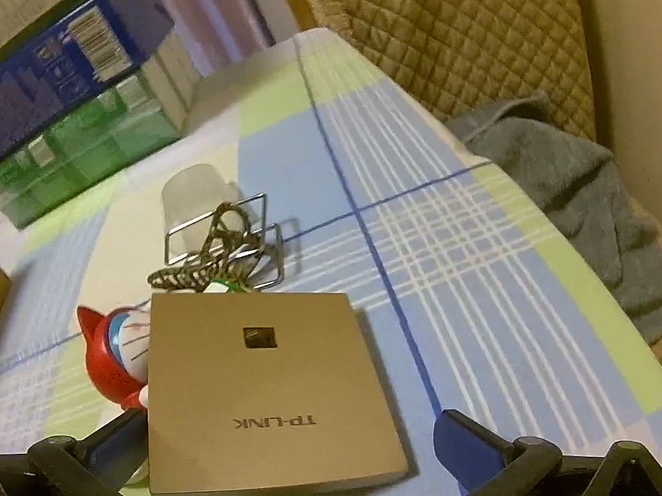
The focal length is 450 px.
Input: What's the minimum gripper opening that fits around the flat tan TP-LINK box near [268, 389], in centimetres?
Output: 7.9cm
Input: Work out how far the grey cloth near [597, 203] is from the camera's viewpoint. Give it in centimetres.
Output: 48.3cm
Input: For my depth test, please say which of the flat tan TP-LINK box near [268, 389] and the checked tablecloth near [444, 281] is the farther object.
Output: the checked tablecloth
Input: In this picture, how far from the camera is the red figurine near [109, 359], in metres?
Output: 0.176m
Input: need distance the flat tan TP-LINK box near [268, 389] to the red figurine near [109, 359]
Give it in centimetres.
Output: 7.4cm
